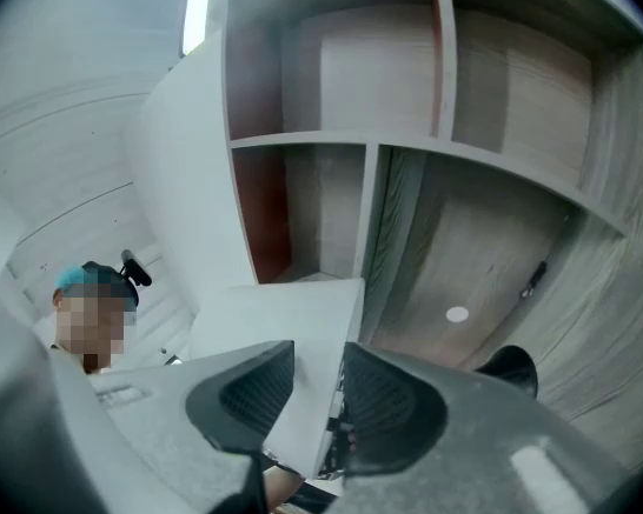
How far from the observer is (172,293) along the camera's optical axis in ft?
5.274

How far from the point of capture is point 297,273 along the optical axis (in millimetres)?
452

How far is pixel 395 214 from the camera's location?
28.5cm

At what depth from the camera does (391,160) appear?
0.796ft

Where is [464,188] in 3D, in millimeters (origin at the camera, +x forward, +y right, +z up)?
(222, 220, 105)

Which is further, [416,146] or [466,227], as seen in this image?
[466,227]

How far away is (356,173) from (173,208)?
3.131 ft

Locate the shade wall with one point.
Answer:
(283, 328)

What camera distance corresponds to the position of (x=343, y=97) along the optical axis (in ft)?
0.763

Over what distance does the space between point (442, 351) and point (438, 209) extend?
0.395 m

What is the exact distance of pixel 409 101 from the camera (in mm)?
199

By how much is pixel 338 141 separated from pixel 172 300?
2298mm

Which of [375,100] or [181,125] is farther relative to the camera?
[181,125]

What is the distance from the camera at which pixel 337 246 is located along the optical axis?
394 millimetres

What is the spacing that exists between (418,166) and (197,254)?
1.053m

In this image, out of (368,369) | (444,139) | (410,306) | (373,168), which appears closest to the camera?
(368,369)

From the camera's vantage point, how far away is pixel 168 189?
2.274ft

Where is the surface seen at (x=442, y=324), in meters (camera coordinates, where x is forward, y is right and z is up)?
(0.364, 0.286, -0.160)
